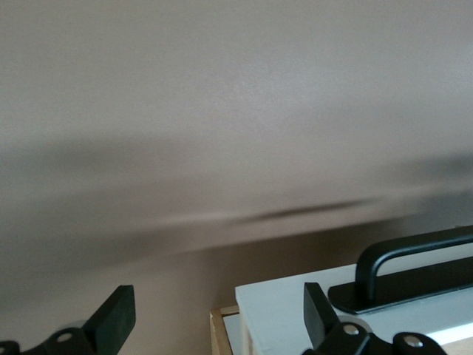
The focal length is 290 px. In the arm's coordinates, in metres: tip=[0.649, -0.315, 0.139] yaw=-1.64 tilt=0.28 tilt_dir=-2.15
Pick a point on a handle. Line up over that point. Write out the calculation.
Handle: pixel (381, 251)
Spot straight below the gripper: (194, 208)
Offset right in the picture ≈ 0.109 m
Offset up in the picture ≈ 0.007 m, after correcting for the viewing angle (in raw pixels, the point is below the landing spot)
Picture right, in the arm's axes = (cos(yaw), sin(yaw)) = (cos(-1.64), sin(-1.64)) = (-0.069, -0.998)
Picture up, in the arm's axes = (-sin(yaw), cos(yaw)) = (0.998, -0.069)
Move = offset right × picture right + offset up × picture up = 0.109 × (-0.069, -0.998) + 0.007 × (0.998, -0.069) = (-0.001, -0.109) m
New position = tip + move = (0.649, -0.315) + (-0.001, -0.109) = (0.648, -0.424) m
Length of the move = √((-0.001)² + (-0.109)²) = 0.109 m
Lined up to begin with (within 0.02 m)? 0.109 ≥ 0.02, so no
